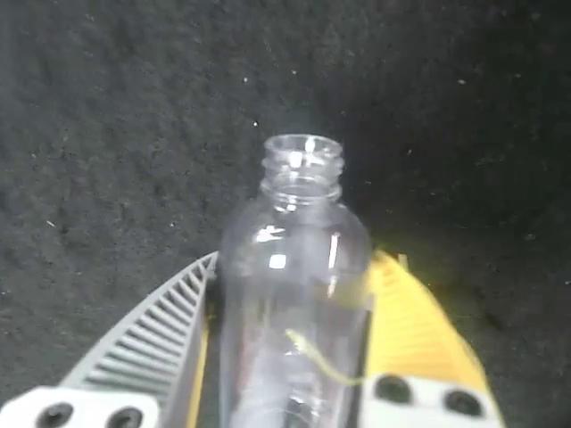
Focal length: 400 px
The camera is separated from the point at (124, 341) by 0.09 meters.
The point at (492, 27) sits 0.12 meters from the camera.
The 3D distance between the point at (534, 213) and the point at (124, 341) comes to 0.13 meters.
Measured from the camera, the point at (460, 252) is 0.14 meters away.
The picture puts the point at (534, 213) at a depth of 0.13 meters.
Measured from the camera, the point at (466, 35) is 0.12 meters away.
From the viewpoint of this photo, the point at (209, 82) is 0.13 meters away.
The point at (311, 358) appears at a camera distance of 0.11 meters.
